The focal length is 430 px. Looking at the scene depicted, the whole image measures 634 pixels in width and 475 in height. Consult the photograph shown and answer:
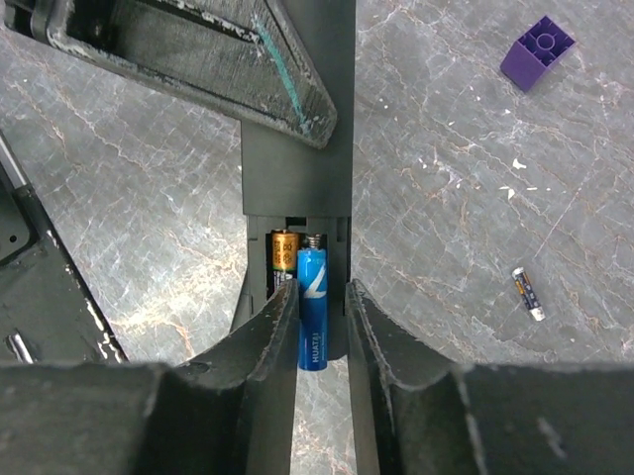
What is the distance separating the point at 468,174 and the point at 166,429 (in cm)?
34.3

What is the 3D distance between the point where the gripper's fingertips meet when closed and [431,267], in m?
0.207

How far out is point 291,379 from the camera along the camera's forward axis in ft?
0.381

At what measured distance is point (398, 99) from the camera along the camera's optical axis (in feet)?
1.179

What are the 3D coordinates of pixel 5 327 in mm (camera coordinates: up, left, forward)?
(-73, 254, 351)

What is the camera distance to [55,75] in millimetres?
387

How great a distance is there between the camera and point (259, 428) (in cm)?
6.5

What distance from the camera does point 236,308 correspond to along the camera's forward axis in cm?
33.9

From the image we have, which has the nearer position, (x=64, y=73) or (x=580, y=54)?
(x=580, y=54)

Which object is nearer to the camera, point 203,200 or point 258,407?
point 258,407

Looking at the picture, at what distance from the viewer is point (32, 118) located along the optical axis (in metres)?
0.383

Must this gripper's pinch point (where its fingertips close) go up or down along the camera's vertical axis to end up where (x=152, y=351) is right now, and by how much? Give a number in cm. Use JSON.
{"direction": "down", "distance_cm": 7.4}

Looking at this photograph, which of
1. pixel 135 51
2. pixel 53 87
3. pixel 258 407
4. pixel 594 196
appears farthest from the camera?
pixel 53 87

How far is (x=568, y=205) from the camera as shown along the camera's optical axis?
0.335m

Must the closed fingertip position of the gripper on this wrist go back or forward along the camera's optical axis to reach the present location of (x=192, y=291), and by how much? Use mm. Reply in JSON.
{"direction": "forward", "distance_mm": 199}

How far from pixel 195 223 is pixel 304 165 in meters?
0.235

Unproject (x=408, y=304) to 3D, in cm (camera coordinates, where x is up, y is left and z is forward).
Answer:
(-5.2, -7.2, 33.3)

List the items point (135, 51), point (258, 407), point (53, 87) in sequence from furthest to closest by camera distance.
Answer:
point (53, 87)
point (135, 51)
point (258, 407)

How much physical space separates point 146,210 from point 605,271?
37.3 centimetres

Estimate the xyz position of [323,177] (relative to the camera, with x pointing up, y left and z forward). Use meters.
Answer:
(0.020, -0.002, 0.143)

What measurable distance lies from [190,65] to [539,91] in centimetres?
32.1

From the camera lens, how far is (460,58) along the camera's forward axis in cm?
36.1

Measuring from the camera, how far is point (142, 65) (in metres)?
0.130

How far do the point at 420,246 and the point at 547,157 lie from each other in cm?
12.7

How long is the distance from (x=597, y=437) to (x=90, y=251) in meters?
0.390

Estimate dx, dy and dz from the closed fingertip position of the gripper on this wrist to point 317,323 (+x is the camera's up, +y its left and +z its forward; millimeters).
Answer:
(-13, 2, 2)

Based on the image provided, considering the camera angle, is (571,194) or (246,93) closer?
(246,93)
